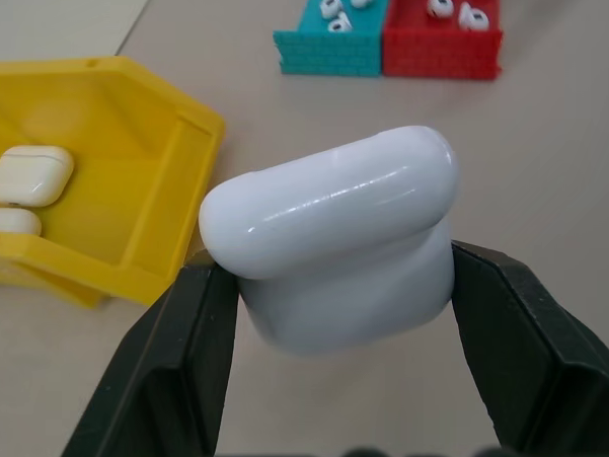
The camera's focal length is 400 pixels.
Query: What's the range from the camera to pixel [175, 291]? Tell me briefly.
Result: It's roughly 7.4 cm from the lens.
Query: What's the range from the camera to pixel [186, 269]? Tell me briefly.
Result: It's roughly 8.1 cm from the lens.
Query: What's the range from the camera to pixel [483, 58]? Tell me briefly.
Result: It's roughly 23.7 cm from the lens.
